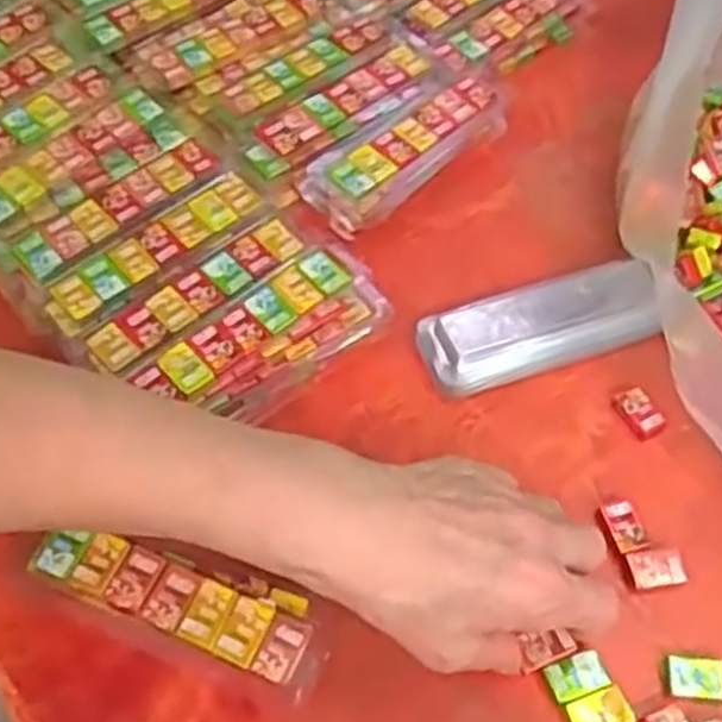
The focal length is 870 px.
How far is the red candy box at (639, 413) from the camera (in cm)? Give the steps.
Edges: (622, 390), (656, 435)
Real size: about 2.9 cm
Size in pixels = sqrt((656 - 622)^2 + (435 - 390)^2) = 56 px
Depth = focal length * real size / size in pixels = 870 * 2.9 / 56 = 45.1 cm
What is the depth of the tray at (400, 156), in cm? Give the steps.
Edges: (314, 209), (500, 98)
Real size: about 12.9 cm
Size in pixels = sqrt((500 - 314)^2 + (209 - 98)^2) = 217 px
Depth = focal length * real size / size in pixels = 870 * 12.9 / 217 = 51.7 cm
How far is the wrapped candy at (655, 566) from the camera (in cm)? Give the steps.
Edges: (628, 575), (682, 562)
Real size: about 2.5 cm
Size in pixels = sqrt((682 - 628)^2 + (575 - 562)^2) = 56 px
Depth = focal length * real size / size in pixels = 870 * 2.5 / 56 = 38.8 cm
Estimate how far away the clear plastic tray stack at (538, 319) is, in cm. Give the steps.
Edges: (424, 363), (655, 291)
Real size: about 13.0 cm
Size in pixels = sqrt((655 - 424)^2 + (363 - 291)^2) = 242 px
Depth = focal length * real size / size in pixels = 870 * 13.0 / 242 = 46.7 cm
